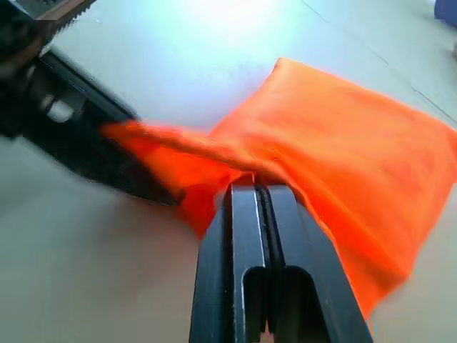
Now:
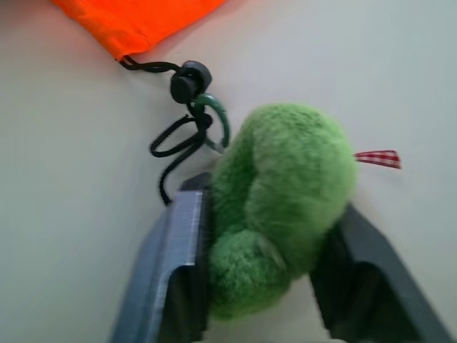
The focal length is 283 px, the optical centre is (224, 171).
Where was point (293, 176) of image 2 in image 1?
out of view
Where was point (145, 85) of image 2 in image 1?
out of view
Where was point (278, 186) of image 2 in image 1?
out of view
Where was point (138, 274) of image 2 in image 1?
on the gripper
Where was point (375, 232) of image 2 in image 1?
on the gripper
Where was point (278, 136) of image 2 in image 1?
out of view
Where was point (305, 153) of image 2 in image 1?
out of view
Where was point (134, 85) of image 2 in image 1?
out of view
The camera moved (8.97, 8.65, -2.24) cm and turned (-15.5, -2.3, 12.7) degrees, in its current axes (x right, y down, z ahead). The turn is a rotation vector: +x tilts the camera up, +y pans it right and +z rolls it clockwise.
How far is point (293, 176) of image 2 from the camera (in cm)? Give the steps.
In image 1: out of view, so can't triangulate
Depth by eye ≈ 6.4 cm
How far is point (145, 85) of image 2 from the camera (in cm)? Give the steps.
In image 1: out of view, so can't triangulate
Depth by eye ≈ 13.1 cm
